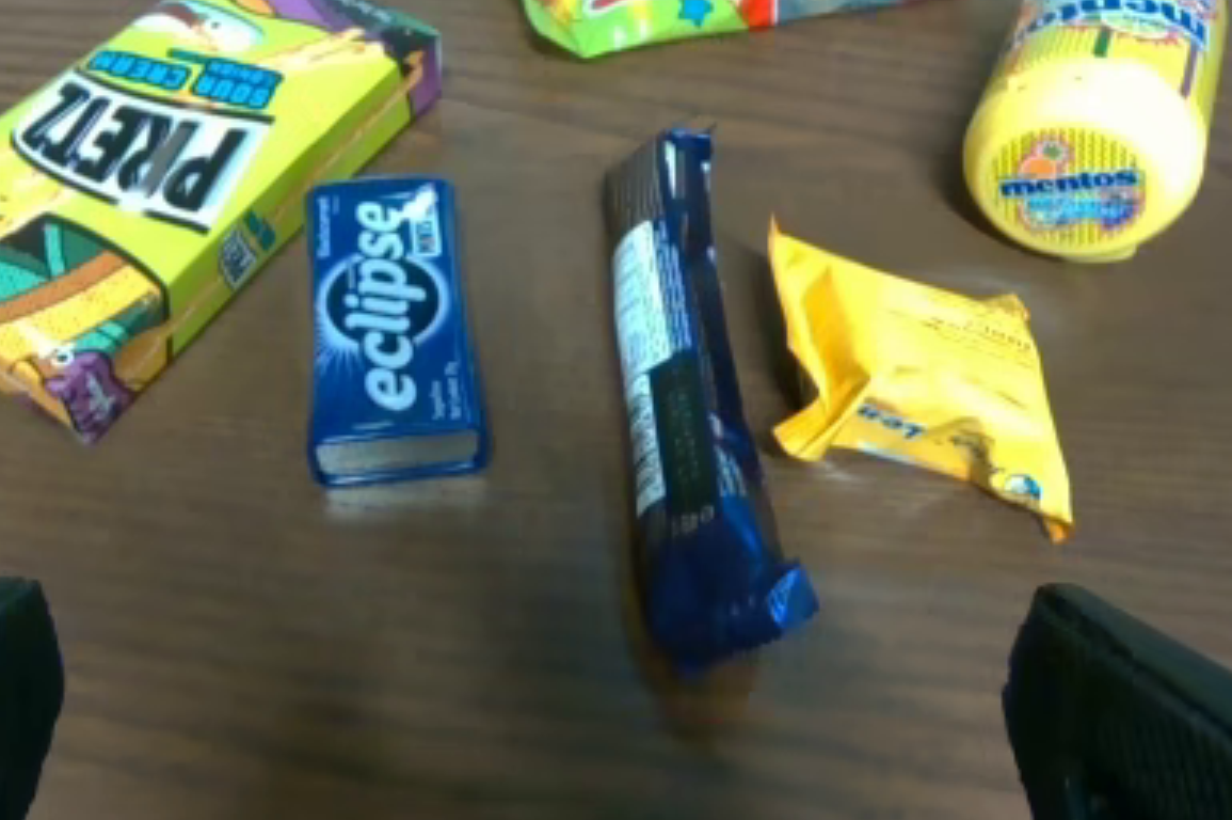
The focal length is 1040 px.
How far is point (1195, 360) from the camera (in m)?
0.27
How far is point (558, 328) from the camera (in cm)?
27.2
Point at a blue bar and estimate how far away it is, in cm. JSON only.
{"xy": [686, 398], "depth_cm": 22.7}
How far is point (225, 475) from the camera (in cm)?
24.1
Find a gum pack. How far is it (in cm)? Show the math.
Pixel: (398, 334)
Endpoints: (315, 338), (464, 321)
Size in pixels = sqrt((464 - 315)^2 + (338 - 321)^2) = 150 px
Real size: about 3.5 cm
Distance from the camera = focal length * real size / size in pixels = 1040 * 3.5 / 150 = 24.3 cm
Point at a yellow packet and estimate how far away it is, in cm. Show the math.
Pixel: (923, 373)
Endpoints: (896, 459), (947, 290)
Size in pixels = sqrt((947 - 896)^2 + (459 - 290)^2) = 177 px
Real size: about 4.0 cm
Distance from the camera = focal length * real size / size in pixels = 1040 * 4.0 / 177 = 23.5 cm
